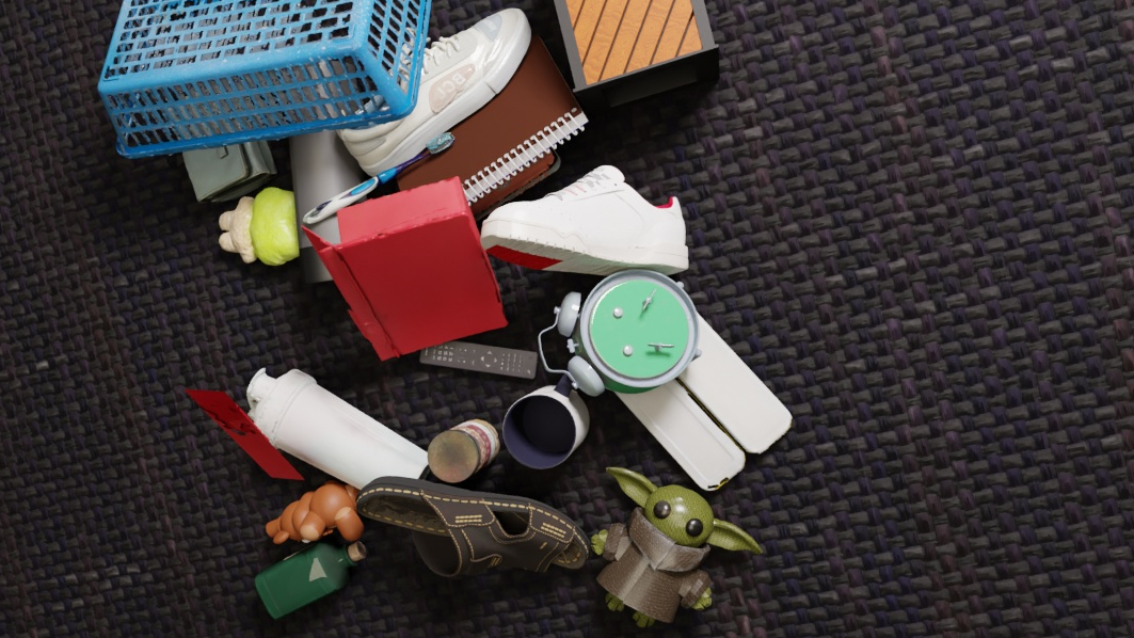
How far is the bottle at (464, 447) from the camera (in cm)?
108.2
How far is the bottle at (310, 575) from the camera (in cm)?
115.9
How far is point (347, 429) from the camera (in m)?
1.08
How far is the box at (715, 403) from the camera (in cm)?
105.9
